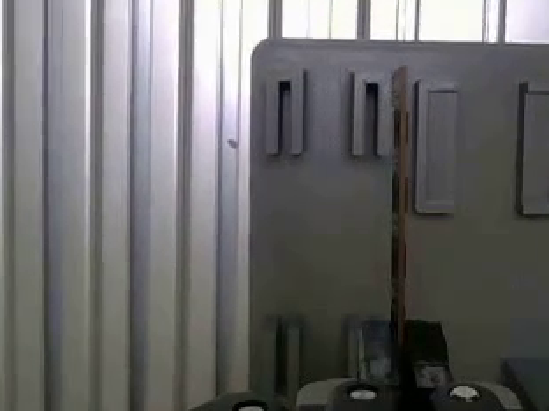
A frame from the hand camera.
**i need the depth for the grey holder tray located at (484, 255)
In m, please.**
0.309 m

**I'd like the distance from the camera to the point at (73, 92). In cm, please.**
32.0 cm

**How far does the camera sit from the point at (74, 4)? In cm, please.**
31.4 cm

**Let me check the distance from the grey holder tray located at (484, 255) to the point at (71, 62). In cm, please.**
20.6 cm

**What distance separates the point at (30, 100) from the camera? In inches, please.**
12.7 in

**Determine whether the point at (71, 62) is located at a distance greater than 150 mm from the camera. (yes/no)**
yes

